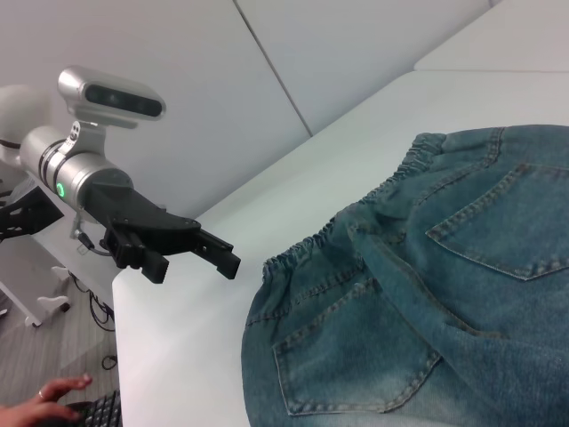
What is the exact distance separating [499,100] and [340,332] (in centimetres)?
37.8

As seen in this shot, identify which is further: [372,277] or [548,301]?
[372,277]

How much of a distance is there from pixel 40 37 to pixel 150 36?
0.141 meters

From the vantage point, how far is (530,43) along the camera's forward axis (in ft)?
2.451

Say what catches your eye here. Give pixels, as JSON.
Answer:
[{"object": "keyboard", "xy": [105, 411]}]

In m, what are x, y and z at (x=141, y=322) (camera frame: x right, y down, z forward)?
(-0.183, 0.133, 0.668)

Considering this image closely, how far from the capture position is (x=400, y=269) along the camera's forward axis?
1.431ft

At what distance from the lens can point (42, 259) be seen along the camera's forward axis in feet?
9.224

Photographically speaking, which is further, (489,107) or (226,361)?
(489,107)

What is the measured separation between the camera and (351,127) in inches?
33.55

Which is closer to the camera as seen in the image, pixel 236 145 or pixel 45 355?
pixel 236 145

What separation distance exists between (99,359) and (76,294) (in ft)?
2.807

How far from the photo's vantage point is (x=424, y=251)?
0.473 meters

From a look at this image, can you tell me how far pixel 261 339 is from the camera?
485 mm

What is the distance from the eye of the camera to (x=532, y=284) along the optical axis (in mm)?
381

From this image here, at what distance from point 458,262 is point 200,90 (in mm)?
516

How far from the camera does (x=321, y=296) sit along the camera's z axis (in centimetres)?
49.7

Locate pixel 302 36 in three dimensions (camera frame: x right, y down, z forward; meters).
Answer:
(0.020, -0.280, 0.845)
